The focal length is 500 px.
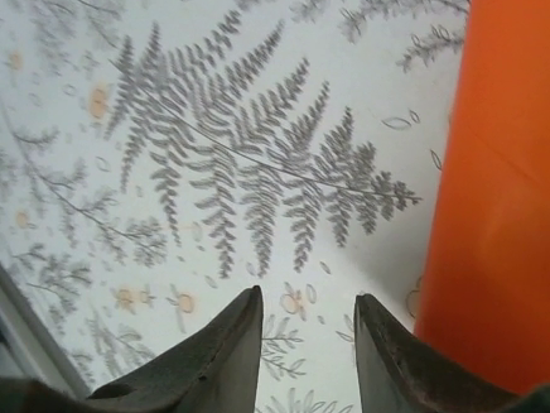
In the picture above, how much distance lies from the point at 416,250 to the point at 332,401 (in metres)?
0.066

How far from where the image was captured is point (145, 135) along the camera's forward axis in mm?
233

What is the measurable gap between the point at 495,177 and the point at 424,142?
2.6 cm

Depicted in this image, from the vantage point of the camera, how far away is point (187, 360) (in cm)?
9.1

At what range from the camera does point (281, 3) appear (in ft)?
0.610

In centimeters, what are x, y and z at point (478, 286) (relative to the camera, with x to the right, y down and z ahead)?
(6.1, 2.4, 14.2)

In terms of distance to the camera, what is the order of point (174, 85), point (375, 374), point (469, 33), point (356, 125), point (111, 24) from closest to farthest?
1. point (375, 374)
2. point (469, 33)
3. point (356, 125)
4. point (174, 85)
5. point (111, 24)

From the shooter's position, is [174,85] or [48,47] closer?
[174,85]

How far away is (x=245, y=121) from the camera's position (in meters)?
0.198

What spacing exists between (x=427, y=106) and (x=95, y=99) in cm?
16.9

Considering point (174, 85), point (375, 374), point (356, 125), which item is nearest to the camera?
point (375, 374)

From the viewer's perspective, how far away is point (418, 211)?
158 millimetres

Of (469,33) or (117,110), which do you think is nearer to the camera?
(469,33)

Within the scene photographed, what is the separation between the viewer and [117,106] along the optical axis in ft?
0.798

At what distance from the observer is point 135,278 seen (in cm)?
24.2

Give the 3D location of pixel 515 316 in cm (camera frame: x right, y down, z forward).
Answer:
(6.9, 3.1, 13.6)

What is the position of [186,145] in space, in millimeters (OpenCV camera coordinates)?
(-38, -26, 218)

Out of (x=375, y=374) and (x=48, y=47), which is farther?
(x=48, y=47)

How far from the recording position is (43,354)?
295mm

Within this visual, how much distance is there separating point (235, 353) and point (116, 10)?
0.197m

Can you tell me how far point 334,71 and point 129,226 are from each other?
0.127 metres

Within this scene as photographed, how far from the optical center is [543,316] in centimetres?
13.1

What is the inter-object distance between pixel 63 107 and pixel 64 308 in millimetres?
108
